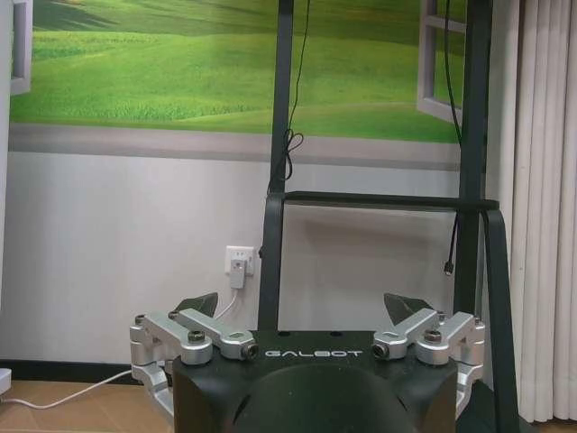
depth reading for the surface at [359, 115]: 106.7 cm
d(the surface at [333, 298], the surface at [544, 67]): 85.8 cm
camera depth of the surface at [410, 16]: 106.7 cm
